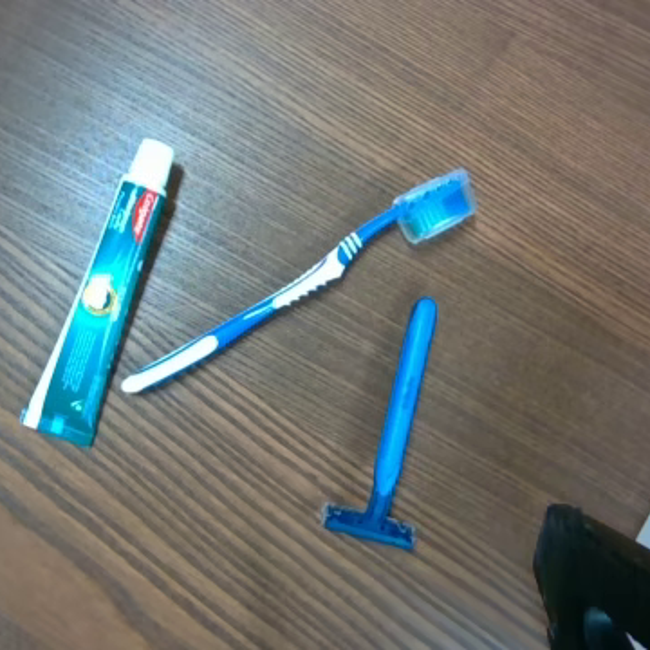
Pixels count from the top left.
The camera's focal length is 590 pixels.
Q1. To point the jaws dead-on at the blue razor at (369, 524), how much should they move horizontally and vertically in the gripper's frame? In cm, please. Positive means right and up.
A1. [5, -12]

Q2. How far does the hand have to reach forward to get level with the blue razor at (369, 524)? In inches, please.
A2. 5

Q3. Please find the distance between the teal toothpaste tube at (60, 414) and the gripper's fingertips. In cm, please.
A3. 20

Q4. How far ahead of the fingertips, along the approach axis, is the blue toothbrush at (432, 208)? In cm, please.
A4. 20

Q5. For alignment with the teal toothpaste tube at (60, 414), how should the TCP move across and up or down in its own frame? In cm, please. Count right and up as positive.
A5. [-9, -8]

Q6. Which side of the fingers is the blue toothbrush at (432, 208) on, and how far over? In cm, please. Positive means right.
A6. 8

